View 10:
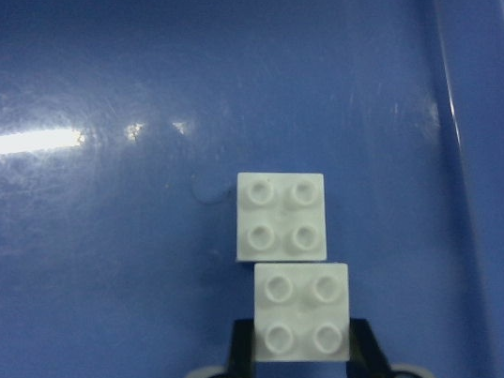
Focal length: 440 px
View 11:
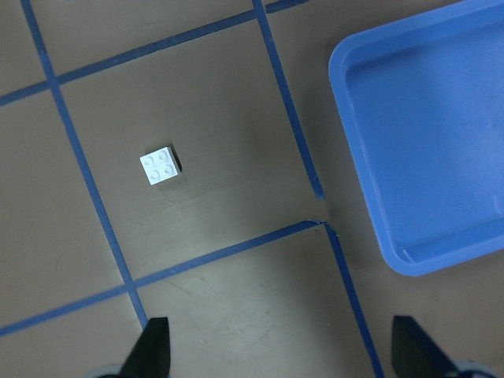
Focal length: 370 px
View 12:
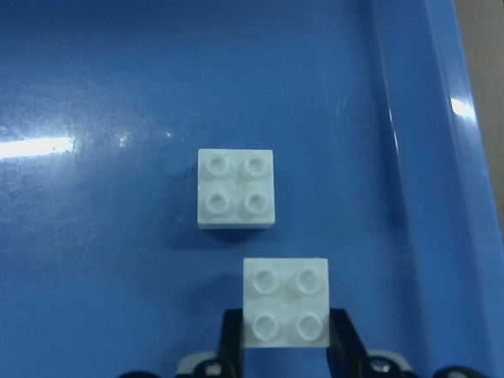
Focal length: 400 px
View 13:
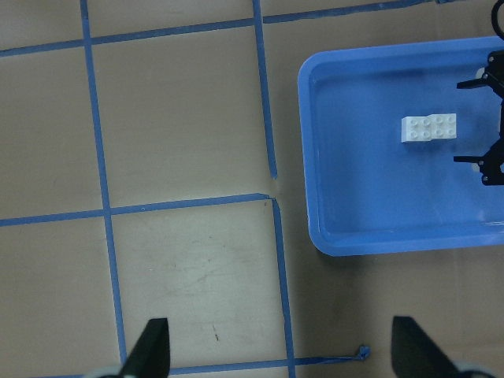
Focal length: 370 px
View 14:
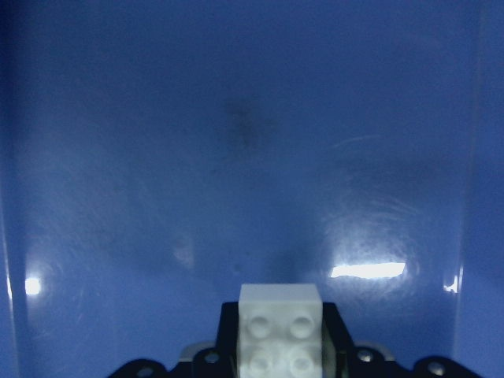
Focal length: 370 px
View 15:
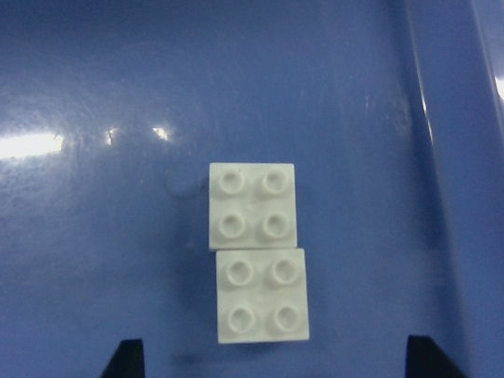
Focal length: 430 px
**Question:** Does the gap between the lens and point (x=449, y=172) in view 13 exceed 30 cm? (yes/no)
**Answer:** Yes.

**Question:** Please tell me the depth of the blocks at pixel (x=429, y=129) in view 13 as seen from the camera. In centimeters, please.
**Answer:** The camera is 47.5 cm from the blocks at pixel (x=429, y=129) in view 13.

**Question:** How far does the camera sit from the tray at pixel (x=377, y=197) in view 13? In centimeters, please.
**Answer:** It's 50.2 cm away.

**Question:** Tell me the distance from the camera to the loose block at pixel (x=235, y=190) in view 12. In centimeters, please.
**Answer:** Roughly 16.3 cm.

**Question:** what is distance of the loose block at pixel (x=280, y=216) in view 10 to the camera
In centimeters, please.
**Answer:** Estimated at 15.4 cm.

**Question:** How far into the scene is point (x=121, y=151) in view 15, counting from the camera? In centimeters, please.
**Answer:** The camera is 17.6 cm from point (x=121, y=151) in view 15.

